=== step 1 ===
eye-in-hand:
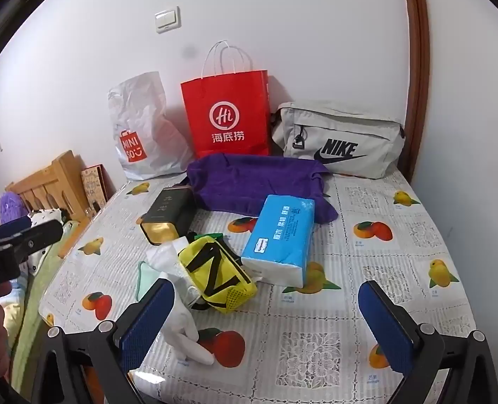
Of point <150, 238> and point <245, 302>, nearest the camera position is point <245, 302>.
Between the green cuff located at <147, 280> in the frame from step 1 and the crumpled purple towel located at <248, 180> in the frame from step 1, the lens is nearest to the green cuff.
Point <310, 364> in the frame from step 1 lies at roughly eight inches from the camera.
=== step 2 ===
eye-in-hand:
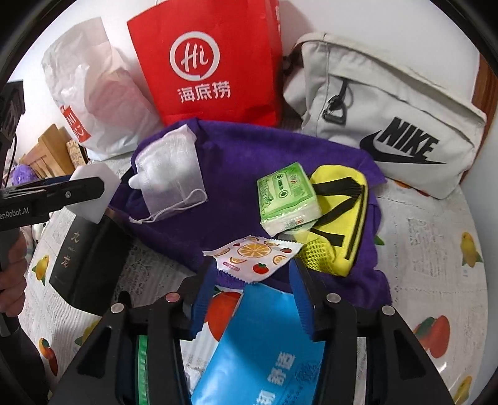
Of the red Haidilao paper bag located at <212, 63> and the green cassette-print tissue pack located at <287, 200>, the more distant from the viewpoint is the red Haidilao paper bag.
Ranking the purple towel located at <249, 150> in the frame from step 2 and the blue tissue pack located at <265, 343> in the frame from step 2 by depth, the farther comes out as the purple towel.
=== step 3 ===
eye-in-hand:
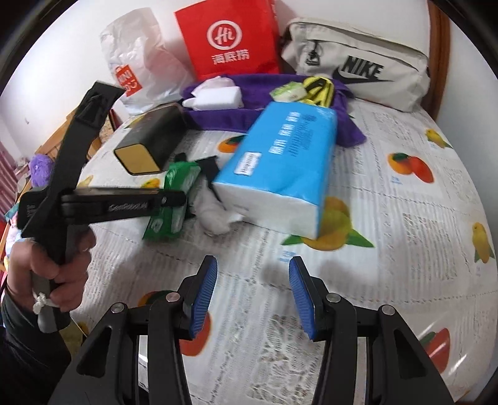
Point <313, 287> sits three inches from the camera.
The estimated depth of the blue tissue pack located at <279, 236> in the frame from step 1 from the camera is twelve inches.
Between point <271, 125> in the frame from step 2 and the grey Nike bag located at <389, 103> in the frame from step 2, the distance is eight inches.
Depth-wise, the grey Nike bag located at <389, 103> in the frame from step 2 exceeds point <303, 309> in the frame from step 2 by three inches.
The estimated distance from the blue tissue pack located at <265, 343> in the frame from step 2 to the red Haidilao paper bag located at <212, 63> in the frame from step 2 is thirteen inches.
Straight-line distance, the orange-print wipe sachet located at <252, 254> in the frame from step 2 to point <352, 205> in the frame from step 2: four inches.
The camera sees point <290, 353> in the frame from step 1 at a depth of nine inches.
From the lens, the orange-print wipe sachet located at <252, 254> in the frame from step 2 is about six inches away.
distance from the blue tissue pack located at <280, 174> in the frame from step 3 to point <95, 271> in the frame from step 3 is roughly ten inches
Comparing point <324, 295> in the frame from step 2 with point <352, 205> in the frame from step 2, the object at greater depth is point <352, 205> in the frame from step 2.
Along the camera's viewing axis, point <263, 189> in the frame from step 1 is twenty inches out.
